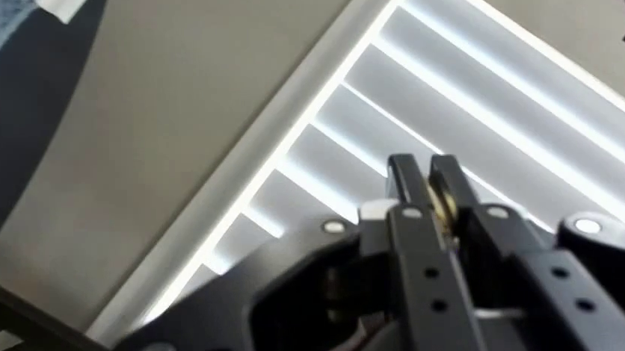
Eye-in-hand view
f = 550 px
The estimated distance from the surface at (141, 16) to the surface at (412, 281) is 0.791 m.
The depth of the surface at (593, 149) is 0.791 m.
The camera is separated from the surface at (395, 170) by 0.158 m.
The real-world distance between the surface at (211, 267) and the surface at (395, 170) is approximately 0.610 m.
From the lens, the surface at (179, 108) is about 0.780 m away.
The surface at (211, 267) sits 0.734 m from the camera.
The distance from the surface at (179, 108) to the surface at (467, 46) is 0.433 m.
